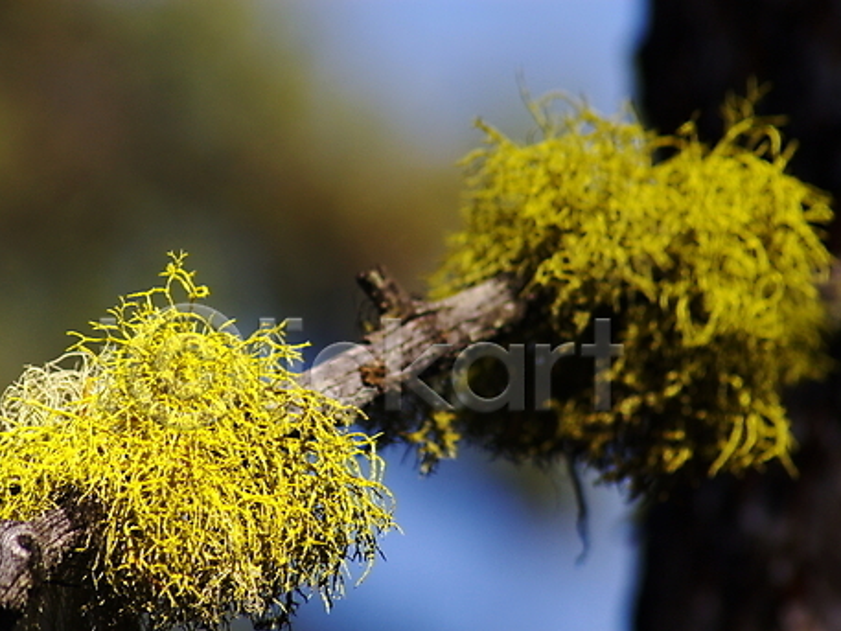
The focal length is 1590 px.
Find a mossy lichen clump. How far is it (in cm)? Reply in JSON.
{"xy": [181, 464], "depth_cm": 23.5}
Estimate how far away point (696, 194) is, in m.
0.277
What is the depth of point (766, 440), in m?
0.271
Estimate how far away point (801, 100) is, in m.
0.276
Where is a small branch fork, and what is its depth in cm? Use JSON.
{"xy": [350, 385], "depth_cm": 25.8}
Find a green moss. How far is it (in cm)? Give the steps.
Position in the image: (656, 284)
Endpoints: (483, 126), (788, 464)
Apparent size = sqrt((788 - 483)^2 + (464 - 126)^2) = 455 px
Actual size: about 8.0 cm
Depth = focal length * actual size / apparent size = 1590 * 8.0 / 455 = 28.0 cm
